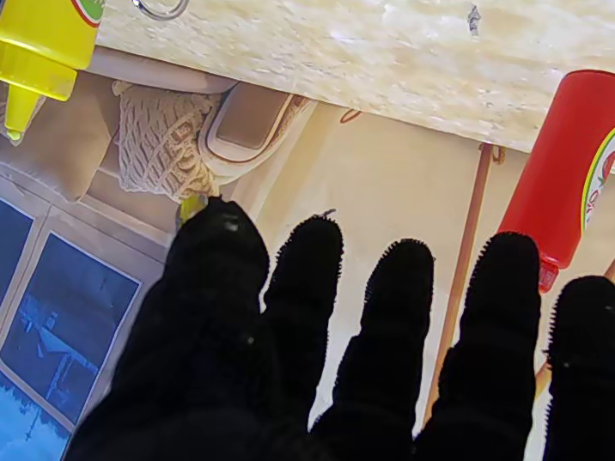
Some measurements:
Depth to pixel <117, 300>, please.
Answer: Approximately 63 centimeters.
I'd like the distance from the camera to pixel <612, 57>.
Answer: It's 25 centimeters away.
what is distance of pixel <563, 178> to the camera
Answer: Depth: 28 centimeters.
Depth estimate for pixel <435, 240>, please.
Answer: Its depth is about 52 centimeters.
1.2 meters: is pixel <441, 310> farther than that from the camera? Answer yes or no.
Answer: No
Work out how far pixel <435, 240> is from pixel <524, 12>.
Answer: Close to 30 centimeters.
